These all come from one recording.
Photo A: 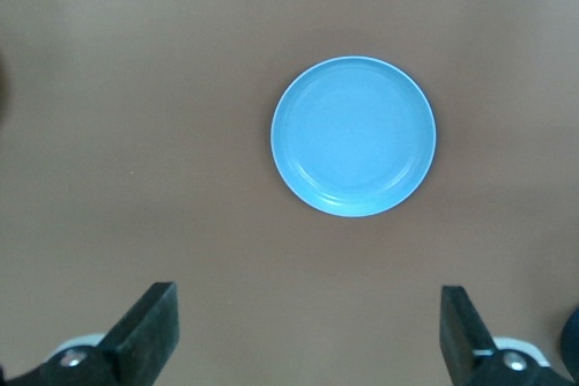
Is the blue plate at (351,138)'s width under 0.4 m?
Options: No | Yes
Yes
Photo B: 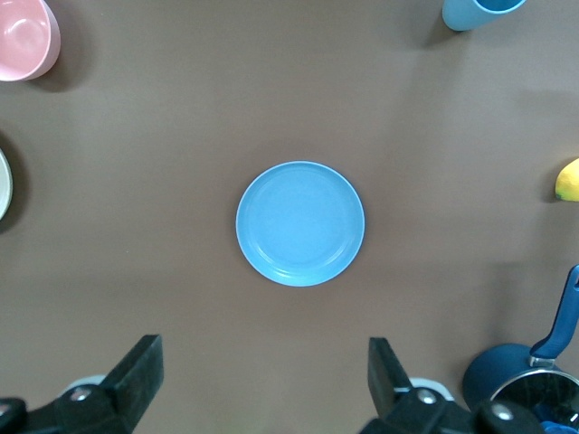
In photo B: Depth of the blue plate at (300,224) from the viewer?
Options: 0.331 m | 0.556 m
0.556 m
